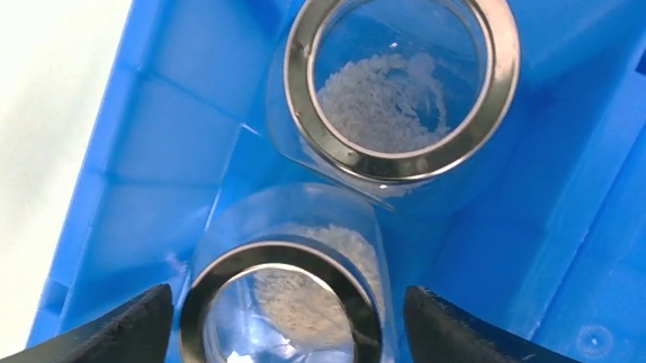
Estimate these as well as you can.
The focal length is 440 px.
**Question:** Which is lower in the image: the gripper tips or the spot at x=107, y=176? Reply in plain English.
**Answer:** In the image, the gripper tips appear lower than the spot at x=107, y=176.

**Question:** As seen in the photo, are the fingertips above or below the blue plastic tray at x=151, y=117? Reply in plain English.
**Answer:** The fingertips appear below the blue plastic tray at x=151, y=117 in the photo.

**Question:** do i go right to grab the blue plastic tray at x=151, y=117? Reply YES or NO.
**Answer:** NO

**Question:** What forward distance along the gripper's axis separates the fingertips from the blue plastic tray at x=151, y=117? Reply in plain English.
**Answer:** Depth-wise, along the approach, the blue plastic tray at x=151, y=117 lies in front of the fingers by 50mm.

